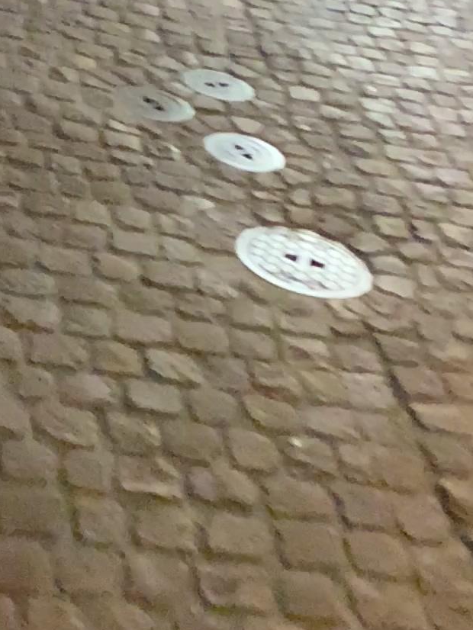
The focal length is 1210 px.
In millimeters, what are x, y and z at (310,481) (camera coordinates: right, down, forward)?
(119, 270, 1981)

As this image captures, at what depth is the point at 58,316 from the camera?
220 centimetres

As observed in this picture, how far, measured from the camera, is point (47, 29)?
11.0ft

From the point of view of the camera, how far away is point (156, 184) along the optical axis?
9.06 feet

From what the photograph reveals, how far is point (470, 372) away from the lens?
2391 millimetres

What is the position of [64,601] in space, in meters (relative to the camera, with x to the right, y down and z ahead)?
(-0.23, 0.39, 1.63)

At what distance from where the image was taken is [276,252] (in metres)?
2.63

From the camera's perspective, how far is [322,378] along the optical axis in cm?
225

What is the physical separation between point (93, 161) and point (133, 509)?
3.82 feet

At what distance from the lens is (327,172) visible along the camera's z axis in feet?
10.0

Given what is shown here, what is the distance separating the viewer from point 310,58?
374 centimetres

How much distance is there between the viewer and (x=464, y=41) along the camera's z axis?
4220 millimetres

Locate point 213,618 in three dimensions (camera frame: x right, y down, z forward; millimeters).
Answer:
(-33, 417, 1673)
